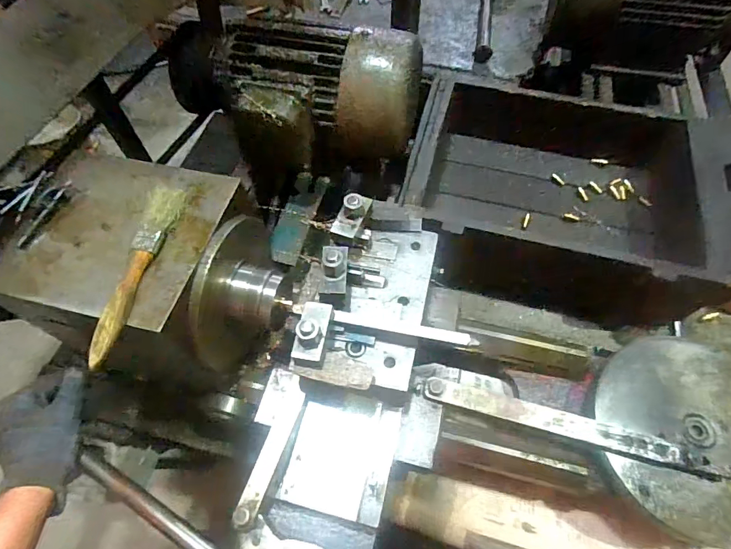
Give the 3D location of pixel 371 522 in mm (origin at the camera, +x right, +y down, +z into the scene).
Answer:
(6, 217, 381)

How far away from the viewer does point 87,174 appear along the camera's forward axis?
0.39 metres

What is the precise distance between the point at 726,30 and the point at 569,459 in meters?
0.69

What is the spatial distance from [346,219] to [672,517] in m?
0.40

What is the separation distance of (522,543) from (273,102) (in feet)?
1.90

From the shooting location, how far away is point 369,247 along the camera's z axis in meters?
0.46

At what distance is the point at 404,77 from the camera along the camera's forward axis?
1.753ft

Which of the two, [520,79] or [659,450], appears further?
[520,79]

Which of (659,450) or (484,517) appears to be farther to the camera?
(484,517)

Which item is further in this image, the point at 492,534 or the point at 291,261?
the point at 291,261

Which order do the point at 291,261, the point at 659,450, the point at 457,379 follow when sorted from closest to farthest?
the point at 659,450
the point at 291,261
the point at 457,379

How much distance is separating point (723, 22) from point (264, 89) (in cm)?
68.6

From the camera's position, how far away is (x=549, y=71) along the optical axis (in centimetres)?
92.1

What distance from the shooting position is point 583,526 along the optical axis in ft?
1.57

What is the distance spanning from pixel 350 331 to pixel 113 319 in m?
0.20

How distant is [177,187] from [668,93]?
0.78 meters

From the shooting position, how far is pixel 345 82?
21.16 inches

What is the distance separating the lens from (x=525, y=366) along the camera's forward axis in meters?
0.48

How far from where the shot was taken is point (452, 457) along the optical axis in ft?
1.64

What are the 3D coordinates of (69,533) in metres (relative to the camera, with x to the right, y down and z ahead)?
(-0.772, 0.675, 1.131)

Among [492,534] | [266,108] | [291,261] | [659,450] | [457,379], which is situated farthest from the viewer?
[457,379]

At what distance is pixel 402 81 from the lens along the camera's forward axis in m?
0.53

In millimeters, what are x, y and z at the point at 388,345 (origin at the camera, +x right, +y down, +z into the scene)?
(22, 67, 407)
